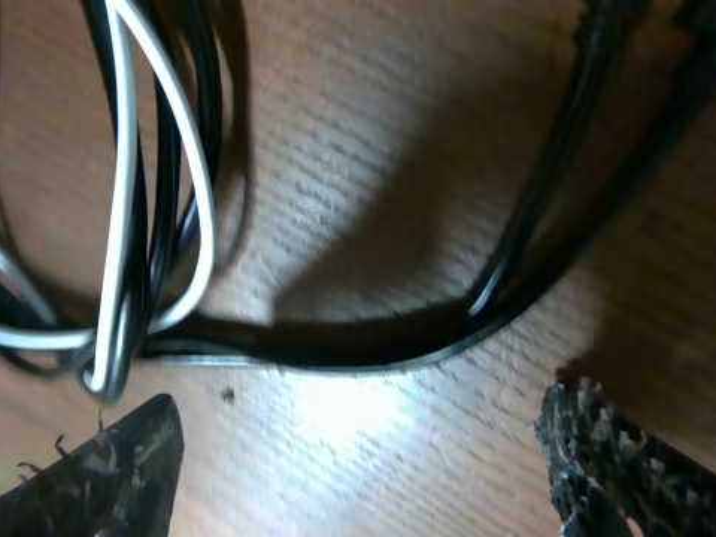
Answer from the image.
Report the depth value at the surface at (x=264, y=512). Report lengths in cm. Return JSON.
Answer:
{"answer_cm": 13.8}
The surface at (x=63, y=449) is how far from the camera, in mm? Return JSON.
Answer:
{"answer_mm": 165}
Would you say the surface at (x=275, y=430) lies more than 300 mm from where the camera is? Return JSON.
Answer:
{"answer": false}
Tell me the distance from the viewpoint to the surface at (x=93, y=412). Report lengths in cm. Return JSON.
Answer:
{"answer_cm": 15.1}
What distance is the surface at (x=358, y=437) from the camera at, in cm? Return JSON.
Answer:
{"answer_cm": 11.6}
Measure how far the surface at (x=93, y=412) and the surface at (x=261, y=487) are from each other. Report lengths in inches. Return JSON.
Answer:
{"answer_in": 2.4}
